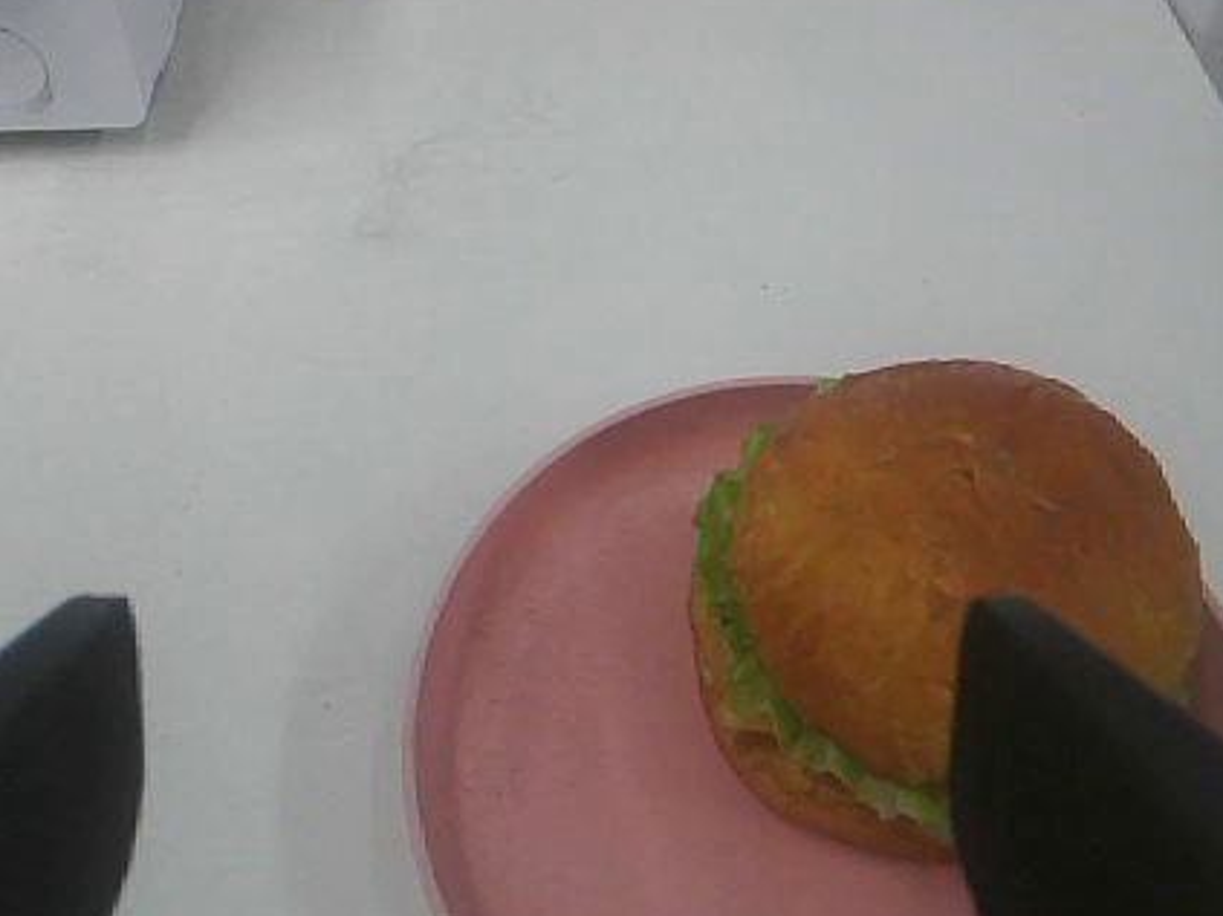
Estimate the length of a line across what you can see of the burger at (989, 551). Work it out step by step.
Actual span ~ 11.7 cm
Opposite edges: (715, 729), (1149, 448)
Span in the image = sqrt((1149 - 715)**2 + (729 - 448)**2) = 517 px
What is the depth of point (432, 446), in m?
0.443
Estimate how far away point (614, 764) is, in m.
0.366
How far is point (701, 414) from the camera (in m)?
0.414
